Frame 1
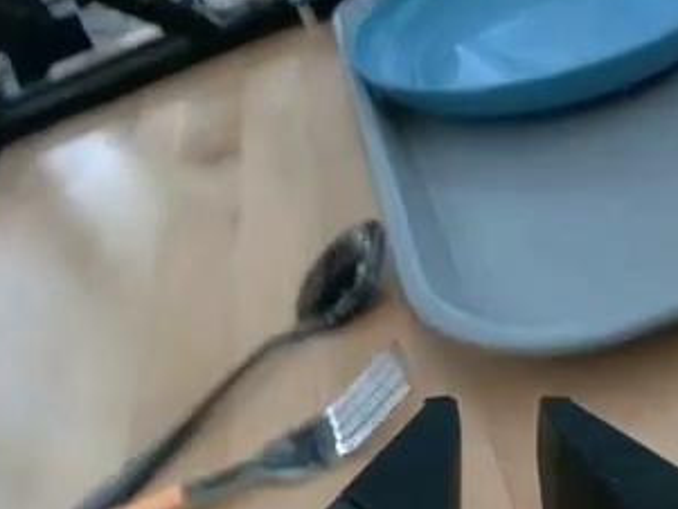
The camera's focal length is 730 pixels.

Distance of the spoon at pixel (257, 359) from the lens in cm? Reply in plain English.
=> Maybe 32.3 cm.
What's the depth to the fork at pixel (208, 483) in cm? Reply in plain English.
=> Looks like 27.6 cm.
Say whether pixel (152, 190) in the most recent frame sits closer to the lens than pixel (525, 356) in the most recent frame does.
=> no
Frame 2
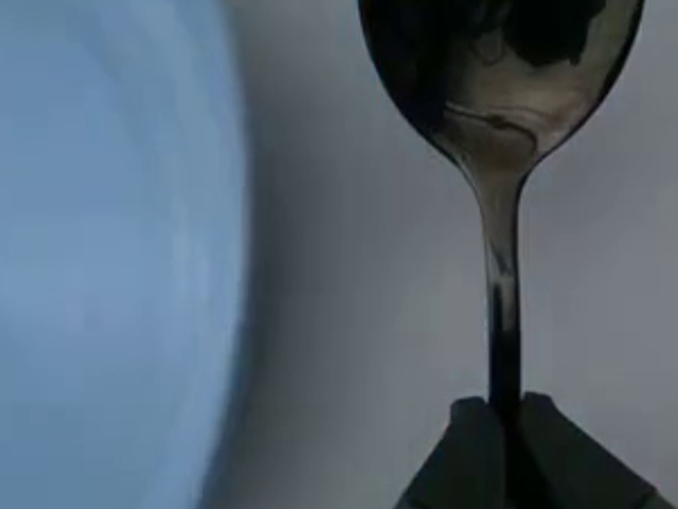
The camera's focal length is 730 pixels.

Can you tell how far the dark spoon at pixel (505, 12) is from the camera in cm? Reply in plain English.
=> That's 10.1 cm.
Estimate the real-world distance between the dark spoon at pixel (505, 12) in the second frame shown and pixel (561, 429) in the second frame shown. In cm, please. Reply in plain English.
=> That's roughly 5.7 cm.
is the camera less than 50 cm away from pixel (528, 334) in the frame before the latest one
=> yes
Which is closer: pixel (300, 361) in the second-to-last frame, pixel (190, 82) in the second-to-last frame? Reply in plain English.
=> The closer one is pixel (300, 361) in the second-to-last frame.
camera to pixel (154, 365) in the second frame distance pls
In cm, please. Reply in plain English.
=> Somewhere near 16.4 cm.
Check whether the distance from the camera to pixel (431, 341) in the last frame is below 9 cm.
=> no
